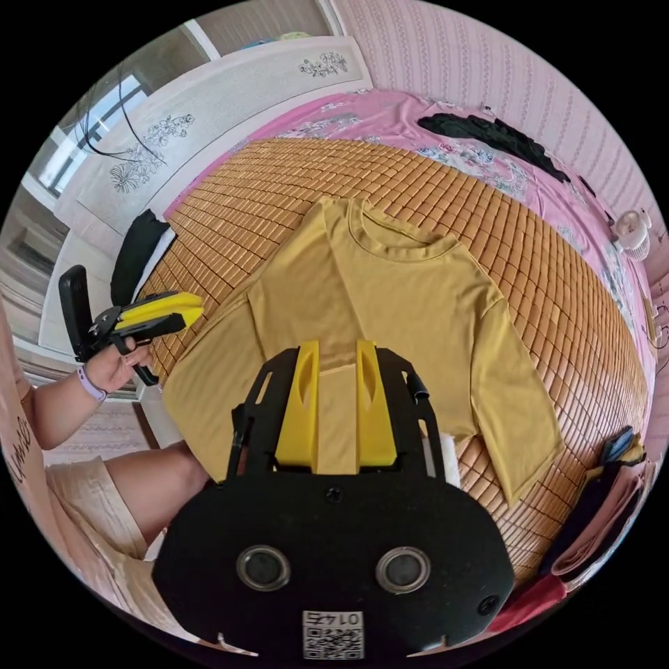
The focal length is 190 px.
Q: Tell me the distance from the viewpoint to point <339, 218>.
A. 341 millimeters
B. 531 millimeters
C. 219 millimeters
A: A. 341 millimeters
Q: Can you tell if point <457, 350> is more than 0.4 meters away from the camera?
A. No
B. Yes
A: A. No
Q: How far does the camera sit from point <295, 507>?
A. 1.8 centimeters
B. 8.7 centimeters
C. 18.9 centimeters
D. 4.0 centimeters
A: D. 4.0 centimeters
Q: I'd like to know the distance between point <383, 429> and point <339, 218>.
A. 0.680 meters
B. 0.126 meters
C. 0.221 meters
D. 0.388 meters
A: D. 0.388 meters
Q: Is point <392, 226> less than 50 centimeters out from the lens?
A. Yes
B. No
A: A. Yes
